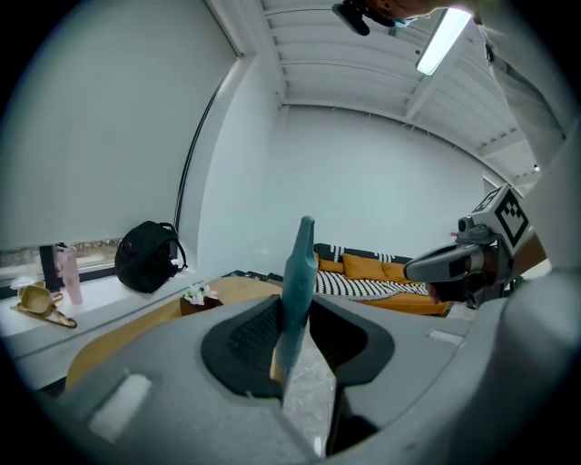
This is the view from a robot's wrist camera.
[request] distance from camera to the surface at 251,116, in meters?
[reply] That's 1.129 m.
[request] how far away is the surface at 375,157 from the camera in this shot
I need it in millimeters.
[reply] 1603 mm or so.
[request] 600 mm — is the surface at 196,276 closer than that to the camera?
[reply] no
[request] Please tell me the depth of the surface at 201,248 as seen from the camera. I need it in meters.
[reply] About 0.931 m.
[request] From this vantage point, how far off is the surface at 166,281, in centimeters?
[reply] It's about 65.9 cm away.
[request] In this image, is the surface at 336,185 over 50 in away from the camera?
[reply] yes
